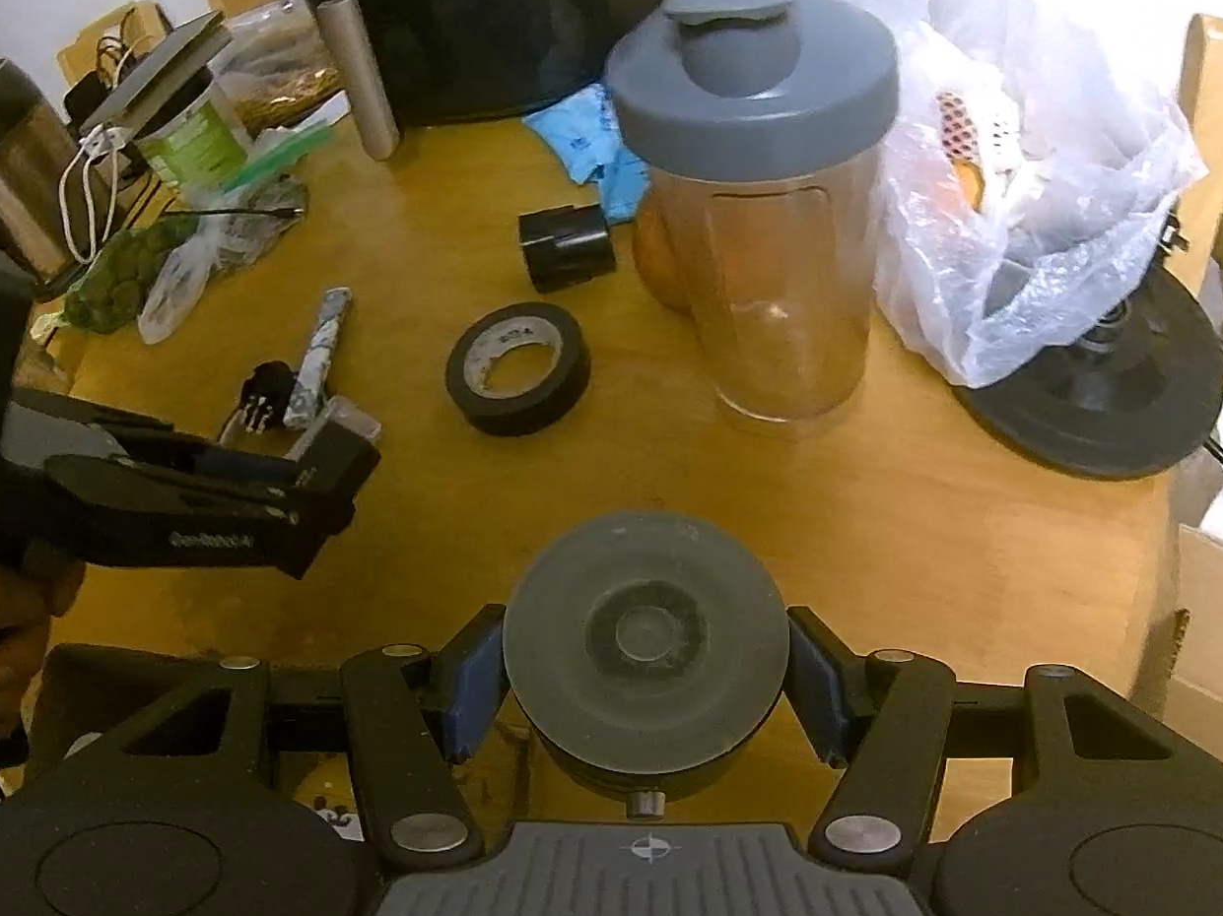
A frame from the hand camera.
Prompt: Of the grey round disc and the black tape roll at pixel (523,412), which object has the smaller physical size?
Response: the grey round disc

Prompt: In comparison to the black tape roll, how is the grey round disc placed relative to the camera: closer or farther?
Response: closer

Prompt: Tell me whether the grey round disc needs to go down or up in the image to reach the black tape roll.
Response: up

